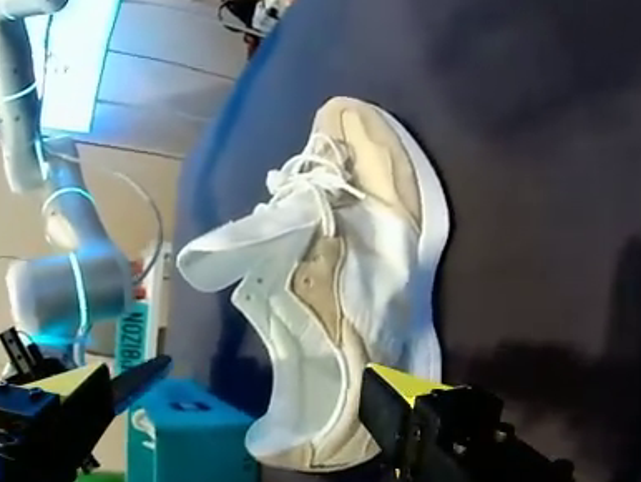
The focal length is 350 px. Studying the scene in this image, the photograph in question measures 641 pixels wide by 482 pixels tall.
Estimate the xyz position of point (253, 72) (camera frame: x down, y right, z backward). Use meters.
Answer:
(-0.322, -0.115, -0.607)

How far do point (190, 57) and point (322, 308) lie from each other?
2.71 meters

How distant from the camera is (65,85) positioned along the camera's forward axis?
55.68 inches

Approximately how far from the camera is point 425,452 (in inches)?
2.71

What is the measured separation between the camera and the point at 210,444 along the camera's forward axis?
36.2 centimetres

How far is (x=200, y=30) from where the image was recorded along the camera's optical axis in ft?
7.67

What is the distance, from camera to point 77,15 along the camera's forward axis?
1301 mm

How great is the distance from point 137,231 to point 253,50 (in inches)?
67.80

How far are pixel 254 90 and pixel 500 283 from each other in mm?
537

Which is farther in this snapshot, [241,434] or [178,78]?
[178,78]

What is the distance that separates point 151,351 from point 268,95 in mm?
1499

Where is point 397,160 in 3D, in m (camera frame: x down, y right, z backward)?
(-0.054, 0.055, -0.235)

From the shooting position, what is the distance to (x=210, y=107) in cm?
235.7

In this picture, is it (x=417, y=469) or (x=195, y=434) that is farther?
(x=195, y=434)

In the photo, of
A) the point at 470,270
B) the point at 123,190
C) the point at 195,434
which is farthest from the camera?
the point at 123,190

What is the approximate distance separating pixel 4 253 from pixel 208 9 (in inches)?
97.88

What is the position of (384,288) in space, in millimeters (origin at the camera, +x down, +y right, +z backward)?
(27, 38, -202)

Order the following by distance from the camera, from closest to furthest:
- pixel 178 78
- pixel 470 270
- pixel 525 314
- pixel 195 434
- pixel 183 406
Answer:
pixel 525 314, pixel 470 270, pixel 195 434, pixel 183 406, pixel 178 78

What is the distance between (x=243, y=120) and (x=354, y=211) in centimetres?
48.0

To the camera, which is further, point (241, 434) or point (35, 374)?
point (241, 434)

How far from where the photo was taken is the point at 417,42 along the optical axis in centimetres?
27.3

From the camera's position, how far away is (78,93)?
58.13 inches

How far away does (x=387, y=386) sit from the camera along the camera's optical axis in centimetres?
9.4
